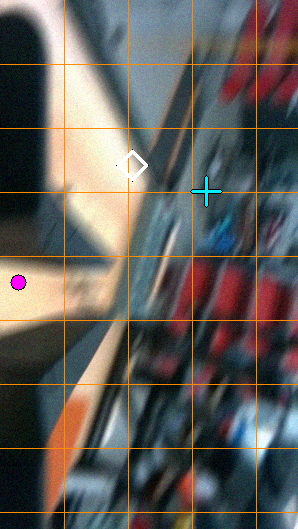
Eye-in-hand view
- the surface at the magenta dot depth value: 38 cm.
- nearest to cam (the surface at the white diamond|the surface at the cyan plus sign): The surface at the white diamond.
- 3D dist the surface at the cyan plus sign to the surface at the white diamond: 459 cm.
